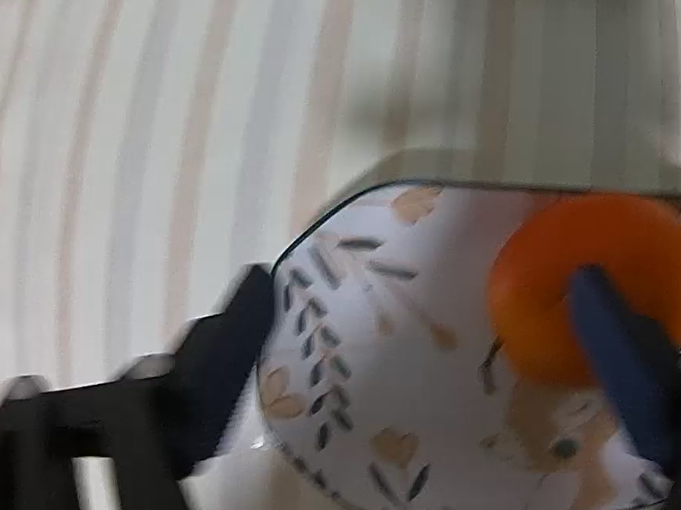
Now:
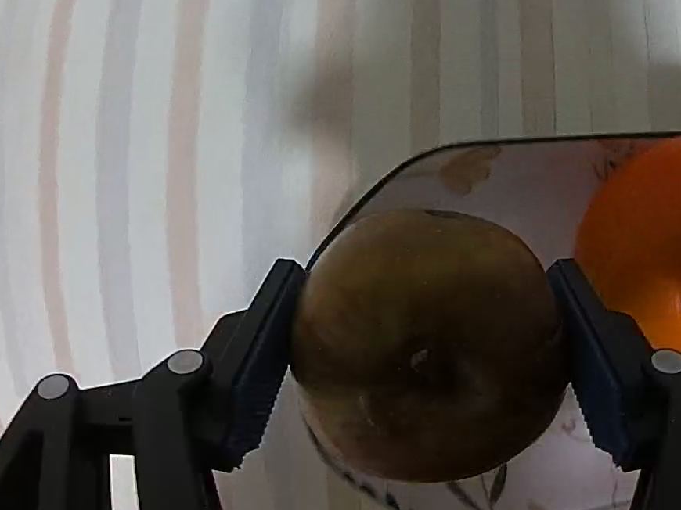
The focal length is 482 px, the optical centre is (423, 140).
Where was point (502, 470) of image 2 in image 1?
[424, 472]
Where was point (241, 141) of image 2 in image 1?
[240, 159]
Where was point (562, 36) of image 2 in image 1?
[517, 99]
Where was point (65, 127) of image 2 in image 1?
[97, 127]
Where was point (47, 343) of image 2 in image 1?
[51, 312]
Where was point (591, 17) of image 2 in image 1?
[546, 84]
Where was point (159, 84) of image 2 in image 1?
[180, 103]
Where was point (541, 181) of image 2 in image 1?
[477, 219]
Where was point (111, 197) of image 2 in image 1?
[128, 190]
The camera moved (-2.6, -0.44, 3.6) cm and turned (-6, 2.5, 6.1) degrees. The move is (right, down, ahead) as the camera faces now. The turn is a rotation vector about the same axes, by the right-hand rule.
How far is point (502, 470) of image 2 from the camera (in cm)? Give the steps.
Same point in image 1: (424, 472)
Lens distortion: too large to triangulate
Depth: about 16.6 cm
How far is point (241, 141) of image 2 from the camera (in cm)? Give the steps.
Same point in image 1: (240, 159)
Lens distortion: too large to triangulate
Depth: about 18.3 cm
